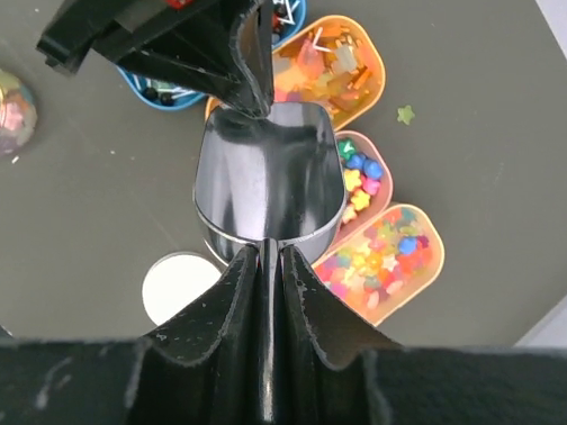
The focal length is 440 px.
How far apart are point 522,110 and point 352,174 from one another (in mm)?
254

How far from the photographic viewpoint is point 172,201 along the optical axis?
46.1 centimetres

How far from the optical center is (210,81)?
197 mm

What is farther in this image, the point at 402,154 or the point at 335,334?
the point at 402,154

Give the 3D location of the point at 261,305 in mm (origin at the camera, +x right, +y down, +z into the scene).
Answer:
(-5, 22, 108)

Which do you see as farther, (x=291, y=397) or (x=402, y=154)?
(x=402, y=154)

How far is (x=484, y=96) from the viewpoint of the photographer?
53.0 cm

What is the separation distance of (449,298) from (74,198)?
452 mm

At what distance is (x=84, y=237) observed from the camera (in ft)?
1.466

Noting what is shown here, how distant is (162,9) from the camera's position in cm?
13.2

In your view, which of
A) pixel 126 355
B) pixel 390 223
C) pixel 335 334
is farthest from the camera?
pixel 390 223

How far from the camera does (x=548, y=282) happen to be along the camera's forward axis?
59.3 centimetres

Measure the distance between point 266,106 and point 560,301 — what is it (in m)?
0.588

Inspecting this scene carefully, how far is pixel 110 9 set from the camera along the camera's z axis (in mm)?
127

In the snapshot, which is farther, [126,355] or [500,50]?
[500,50]

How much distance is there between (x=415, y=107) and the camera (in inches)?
20.08

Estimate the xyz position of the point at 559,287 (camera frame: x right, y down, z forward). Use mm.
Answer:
(376, 102, 599)

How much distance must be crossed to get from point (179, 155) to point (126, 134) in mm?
56

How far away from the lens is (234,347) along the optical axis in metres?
0.073

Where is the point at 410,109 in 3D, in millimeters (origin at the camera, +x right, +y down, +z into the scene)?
(147, -120, 508)

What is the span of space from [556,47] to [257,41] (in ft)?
1.771

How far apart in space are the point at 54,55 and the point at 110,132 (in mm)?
301

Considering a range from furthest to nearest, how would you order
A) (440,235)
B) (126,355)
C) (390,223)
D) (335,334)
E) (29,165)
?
(440,235) → (390,223) → (29,165) → (335,334) → (126,355)
